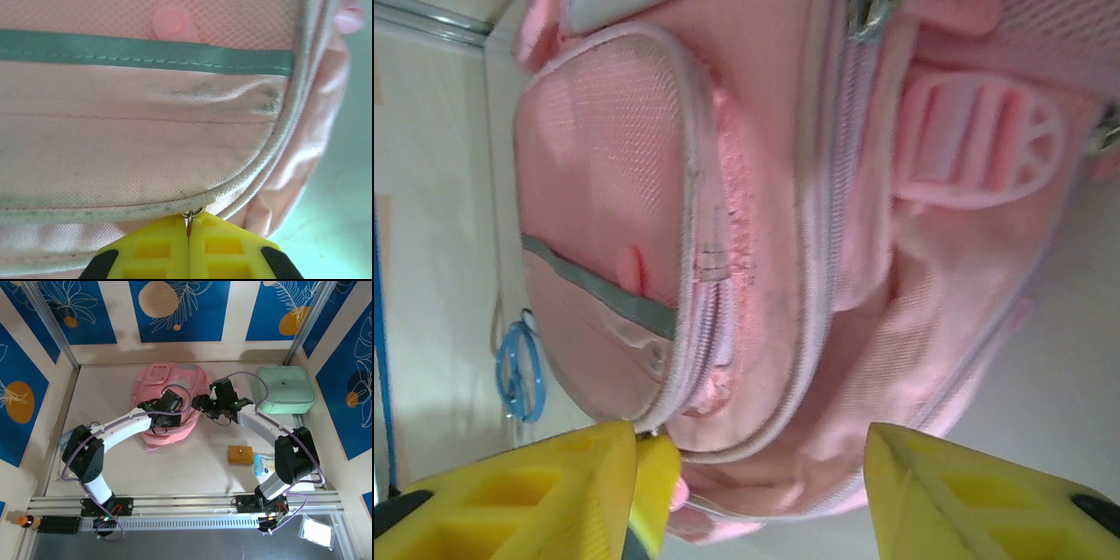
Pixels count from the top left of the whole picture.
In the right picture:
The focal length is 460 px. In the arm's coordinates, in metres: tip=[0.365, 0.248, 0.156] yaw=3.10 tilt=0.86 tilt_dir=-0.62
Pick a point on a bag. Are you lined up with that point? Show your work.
Bag: at (840, 291)
Spot straight below the gripper: (915, 376)
Offset right in the image ≈ -0.018 m
Offset up in the image ≈ 0.028 m
Image right, in the arm's axes = (cos(yaw), sin(yaw)) = (cos(3.10), sin(3.10)) = (-0.999, 0.042)
Image up, in the arm's axes = (-sin(yaw), cos(yaw)) = (-0.042, -0.999)
Move = offset right × image right + offset up × image up = -0.018 × (-0.999, 0.042) + 0.028 × (-0.042, -0.999) = (0.017, -0.029) m
New position = tip + move = (0.365, 0.248) + (0.017, -0.029) = (0.382, 0.219) m
Distance to move = √(0.017² + (-0.029)²) = 0.034 m
Lined up (within 0.02 m)? 0.034 ≥ 0.02, so no
